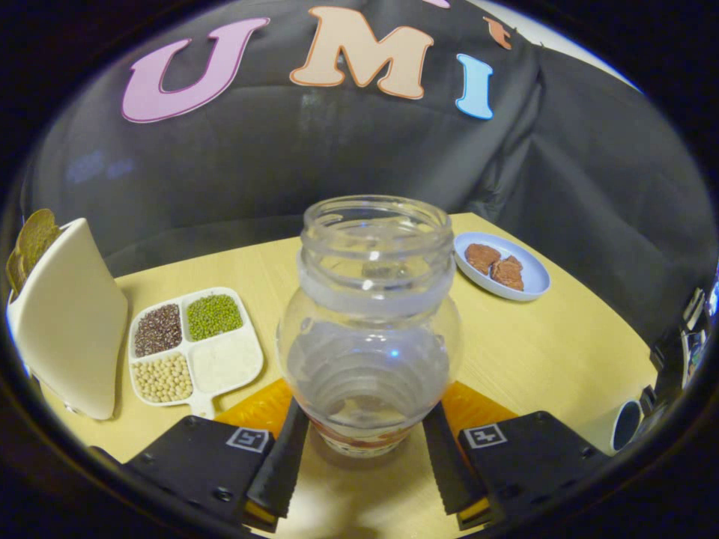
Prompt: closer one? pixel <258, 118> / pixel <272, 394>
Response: Pixel <272, 394>

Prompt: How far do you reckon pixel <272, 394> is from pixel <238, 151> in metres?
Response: About 0.479m

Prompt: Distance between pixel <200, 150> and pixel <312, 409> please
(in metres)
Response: About 0.507m

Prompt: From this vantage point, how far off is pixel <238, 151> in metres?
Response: About 0.384m

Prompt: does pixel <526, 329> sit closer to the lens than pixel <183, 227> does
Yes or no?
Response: Yes

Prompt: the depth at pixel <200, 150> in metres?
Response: About 0.340m

